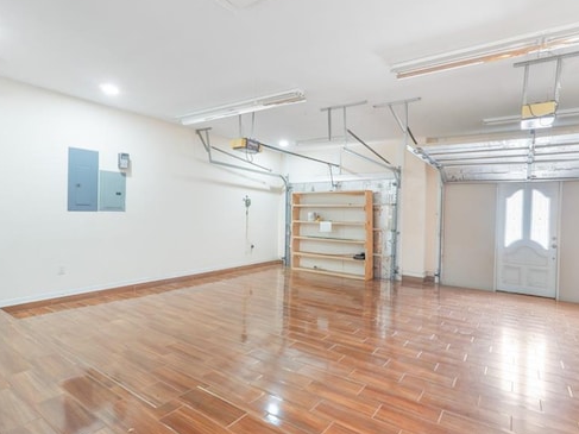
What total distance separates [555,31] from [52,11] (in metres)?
4.06

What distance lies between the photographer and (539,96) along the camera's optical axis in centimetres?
390

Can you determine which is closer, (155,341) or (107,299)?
(155,341)

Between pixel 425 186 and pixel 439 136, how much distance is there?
102 cm

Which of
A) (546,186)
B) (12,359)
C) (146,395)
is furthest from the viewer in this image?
(546,186)

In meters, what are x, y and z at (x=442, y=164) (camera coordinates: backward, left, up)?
(-5.49, -2.71, 0.92)

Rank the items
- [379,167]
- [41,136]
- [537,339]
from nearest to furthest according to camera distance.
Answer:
1. [537,339]
2. [41,136]
3. [379,167]

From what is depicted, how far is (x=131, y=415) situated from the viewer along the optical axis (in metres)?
2.09

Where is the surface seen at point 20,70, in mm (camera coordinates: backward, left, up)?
(-3853, 3191, 1741)

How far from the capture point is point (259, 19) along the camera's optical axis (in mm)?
2603

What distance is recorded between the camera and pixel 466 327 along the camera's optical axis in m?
3.85

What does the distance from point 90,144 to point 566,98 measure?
669 cm

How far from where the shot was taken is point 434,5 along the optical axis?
7.60 ft

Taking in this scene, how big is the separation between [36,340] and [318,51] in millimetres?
4015

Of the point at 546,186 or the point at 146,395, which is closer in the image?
the point at 146,395

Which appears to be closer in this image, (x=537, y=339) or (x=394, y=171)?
(x=537, y=339)

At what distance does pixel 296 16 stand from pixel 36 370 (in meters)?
3.58

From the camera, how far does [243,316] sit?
13.5 feet

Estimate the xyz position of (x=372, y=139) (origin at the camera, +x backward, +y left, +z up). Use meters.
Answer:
(-6.68, -1.78, 1.65)

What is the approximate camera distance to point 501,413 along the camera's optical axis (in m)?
2.15

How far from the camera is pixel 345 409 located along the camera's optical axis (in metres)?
2.17

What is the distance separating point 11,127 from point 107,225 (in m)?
1.74

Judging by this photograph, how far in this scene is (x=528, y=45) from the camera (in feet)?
8.28
